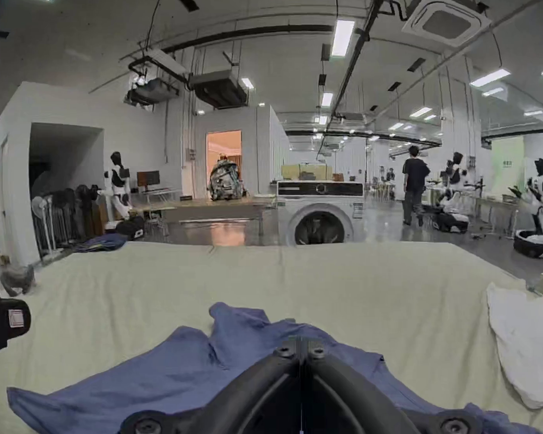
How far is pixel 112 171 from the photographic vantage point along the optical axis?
3099mm

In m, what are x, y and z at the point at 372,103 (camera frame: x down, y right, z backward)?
(-4.445, 3.682, -7.219)

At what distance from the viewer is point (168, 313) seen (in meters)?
0.46

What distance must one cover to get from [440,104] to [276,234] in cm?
735.3

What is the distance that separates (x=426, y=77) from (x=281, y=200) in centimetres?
673.1

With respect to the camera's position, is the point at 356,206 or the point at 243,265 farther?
the point at 356,206

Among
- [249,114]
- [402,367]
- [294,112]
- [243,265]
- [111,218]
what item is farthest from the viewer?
[294,112]

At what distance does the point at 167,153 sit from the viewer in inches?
228.31

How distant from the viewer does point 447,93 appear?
4.46m

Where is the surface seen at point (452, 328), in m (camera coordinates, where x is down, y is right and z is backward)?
(0.221, 0.364, -0.306)

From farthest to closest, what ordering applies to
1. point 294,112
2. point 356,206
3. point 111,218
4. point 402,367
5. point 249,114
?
point 294,112
point 249,114
point 111,218
point 356,206
point 402,367

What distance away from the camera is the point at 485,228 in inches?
129.22

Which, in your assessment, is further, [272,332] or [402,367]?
[272,332]

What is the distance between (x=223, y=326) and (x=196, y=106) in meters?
7.22

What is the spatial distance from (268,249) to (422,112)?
26.438ft

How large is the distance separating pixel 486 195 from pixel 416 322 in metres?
4.95

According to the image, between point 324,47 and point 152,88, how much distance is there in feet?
16.22

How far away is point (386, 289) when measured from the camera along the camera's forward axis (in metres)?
0.50

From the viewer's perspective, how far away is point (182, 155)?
19.203 ft

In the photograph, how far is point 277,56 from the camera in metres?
5.99

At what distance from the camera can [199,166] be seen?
649.9 cm

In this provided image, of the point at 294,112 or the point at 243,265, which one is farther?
the point at 294,112

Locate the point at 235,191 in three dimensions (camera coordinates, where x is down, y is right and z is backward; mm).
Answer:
(-170, -237, -1459)
